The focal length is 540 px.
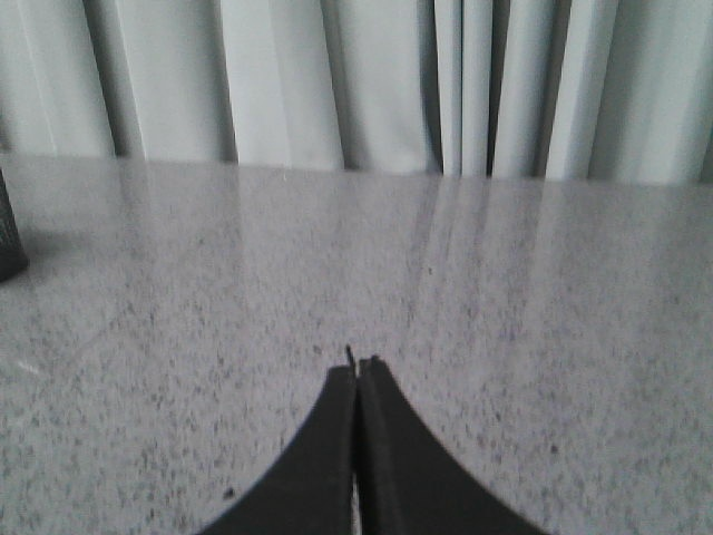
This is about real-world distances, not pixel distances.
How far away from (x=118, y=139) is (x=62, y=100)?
0.240 feet

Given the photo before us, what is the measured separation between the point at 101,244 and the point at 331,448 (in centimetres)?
39.6

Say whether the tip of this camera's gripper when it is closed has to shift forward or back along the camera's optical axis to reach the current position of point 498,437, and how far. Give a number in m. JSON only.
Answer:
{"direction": "forward", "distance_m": 0.117}

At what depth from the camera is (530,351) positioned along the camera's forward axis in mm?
293

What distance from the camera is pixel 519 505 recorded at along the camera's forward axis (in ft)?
0.664

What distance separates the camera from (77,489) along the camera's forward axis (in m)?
0.210

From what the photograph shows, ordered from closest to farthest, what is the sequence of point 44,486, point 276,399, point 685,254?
point 44,486
point 276,399
point 685,254

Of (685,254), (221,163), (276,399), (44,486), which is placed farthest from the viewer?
(221,163)

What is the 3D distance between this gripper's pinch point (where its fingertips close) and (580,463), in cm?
14.5

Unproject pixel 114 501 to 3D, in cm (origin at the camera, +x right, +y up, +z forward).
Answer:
(-9.2, -9.1, 20.5)

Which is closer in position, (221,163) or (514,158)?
(514,158)

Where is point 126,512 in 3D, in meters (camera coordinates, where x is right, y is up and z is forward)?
(-0.085, -0.093, 0.200)

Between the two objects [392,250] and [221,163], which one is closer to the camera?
[392,250]

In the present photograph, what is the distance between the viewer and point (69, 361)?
0.928ft

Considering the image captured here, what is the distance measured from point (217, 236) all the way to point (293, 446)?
1.233ft

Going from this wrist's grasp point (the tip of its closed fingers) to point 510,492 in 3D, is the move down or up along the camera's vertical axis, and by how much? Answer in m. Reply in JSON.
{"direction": "down", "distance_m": 0.057}

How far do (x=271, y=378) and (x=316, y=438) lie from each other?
195 mm

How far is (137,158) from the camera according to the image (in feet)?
2.181

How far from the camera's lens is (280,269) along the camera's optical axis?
386 millimetres

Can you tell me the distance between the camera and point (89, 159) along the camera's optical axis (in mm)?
658

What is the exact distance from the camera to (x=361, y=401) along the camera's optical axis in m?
0.094

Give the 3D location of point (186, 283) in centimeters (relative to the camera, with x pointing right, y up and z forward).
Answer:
(-11.6, -1.8, 36.5)

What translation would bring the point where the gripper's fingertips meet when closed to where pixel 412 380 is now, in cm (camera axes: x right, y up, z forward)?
(2.5, -3.0, 15.3)

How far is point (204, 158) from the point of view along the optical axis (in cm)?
67.6

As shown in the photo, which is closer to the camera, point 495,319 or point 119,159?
point 495,319

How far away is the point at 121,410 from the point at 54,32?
546mm

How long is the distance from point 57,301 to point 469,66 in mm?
449
